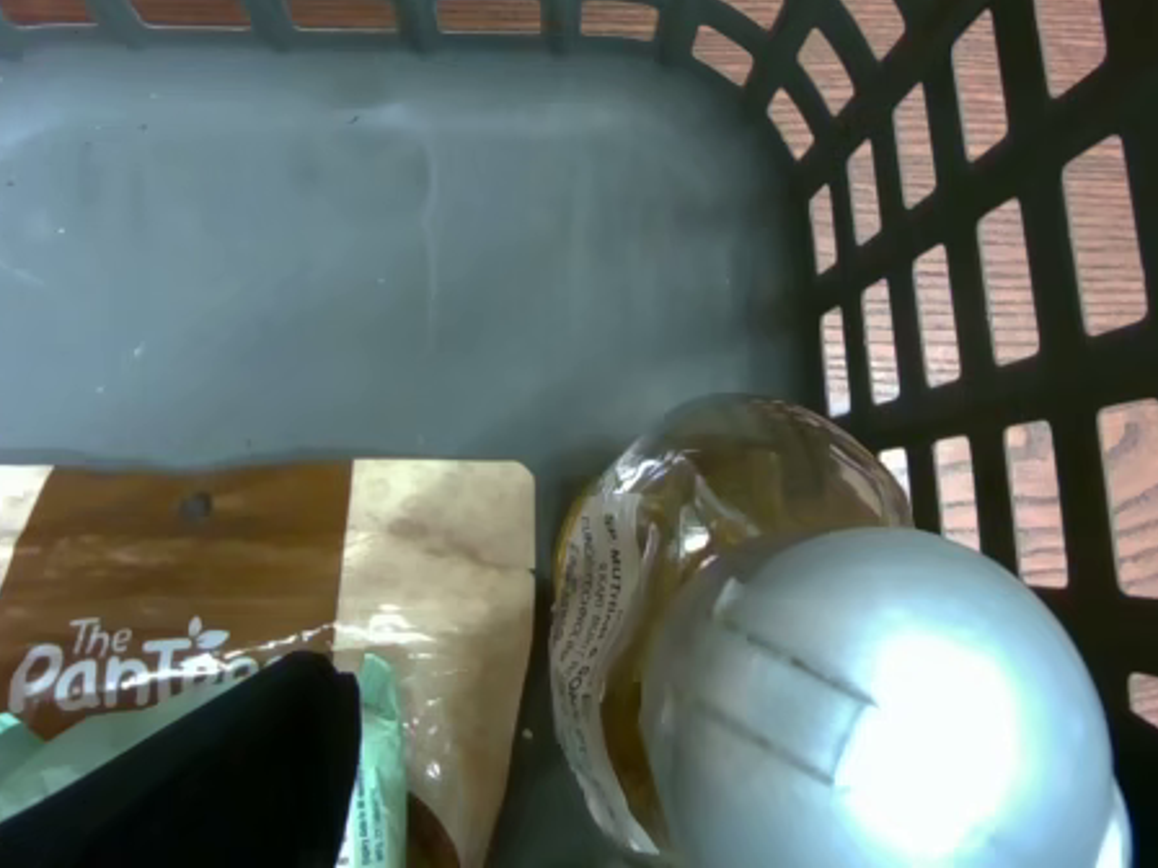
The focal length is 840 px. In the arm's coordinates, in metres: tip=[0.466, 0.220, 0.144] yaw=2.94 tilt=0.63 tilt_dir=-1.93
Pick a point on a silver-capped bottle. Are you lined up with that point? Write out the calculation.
Silver-capped bottle: at (820, 636)
Where the gripper would land if it went straight down: (658, 701)
Offset right in the picture ~ 0.007 m
Offset up in the picture ~ 0.012 m
Picture right, in the arm's axes = (cos(yaw), sin(yaw)) = (cos(2.94), sin(2.94)) = (-0.980, 0.200)
Picture up, in the arm's axes = (-sin(yaw), cos(yaw)) = (-0.200, -0.980)
Move = offset right * picture right + offset up * picture up = 0.007 * (-0.980, 0.200) + 0.012 * (-0.200, -0.980) = (-0.009, -0.010) m
Target = tip + move = (0.466, 0.220) + (-0.009, -0.010) = (0.457, 0.210) m
Distance to move = sqrt((-0.009)**2 + (-0.010)**2) = 0.013 m
Lined up (within 0.02 m)? 0.013 < 0.02, so yes
